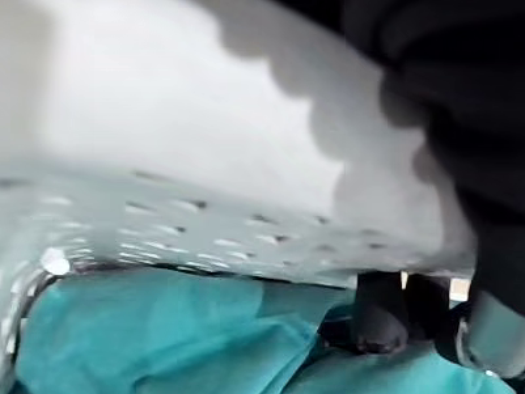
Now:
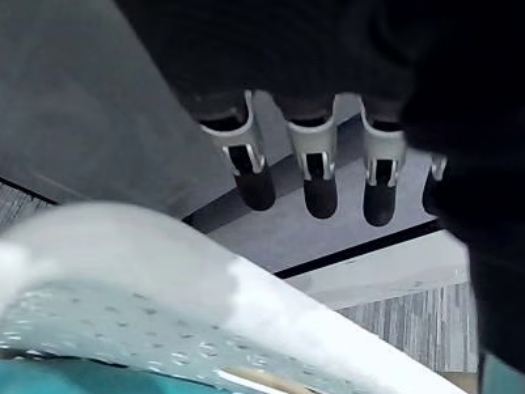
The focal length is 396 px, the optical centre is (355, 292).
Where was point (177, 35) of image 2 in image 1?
on the gripper
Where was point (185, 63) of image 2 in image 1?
on the gripper
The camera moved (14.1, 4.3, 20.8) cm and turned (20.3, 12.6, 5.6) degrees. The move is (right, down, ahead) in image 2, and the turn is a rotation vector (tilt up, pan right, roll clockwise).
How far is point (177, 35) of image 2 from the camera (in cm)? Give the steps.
In image 1: it moves with the camera, so can't triangulate
Depth ~ 6.2 cm
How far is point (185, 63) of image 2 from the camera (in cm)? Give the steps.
In image 1: it moves with the camera, so can't triangulate
Depth ~ 7.1 cm
